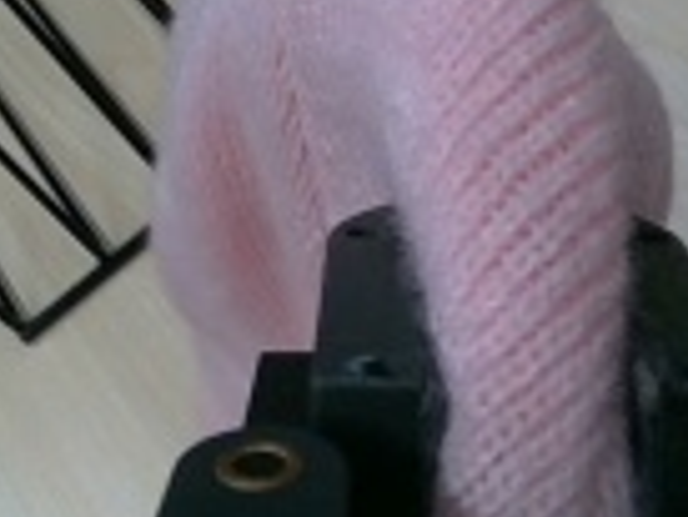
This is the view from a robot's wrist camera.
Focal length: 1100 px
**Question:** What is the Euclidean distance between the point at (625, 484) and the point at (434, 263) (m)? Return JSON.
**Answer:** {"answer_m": 0.021}

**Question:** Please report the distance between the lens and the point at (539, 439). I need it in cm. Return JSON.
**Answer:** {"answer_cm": 7.6}

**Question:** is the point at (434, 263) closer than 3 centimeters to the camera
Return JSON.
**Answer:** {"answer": false}

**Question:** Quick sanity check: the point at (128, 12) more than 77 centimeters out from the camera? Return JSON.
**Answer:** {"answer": false}

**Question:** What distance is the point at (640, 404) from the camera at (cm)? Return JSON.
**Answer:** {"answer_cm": 7.9}

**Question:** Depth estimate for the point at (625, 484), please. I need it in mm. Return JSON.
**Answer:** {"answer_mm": 78}

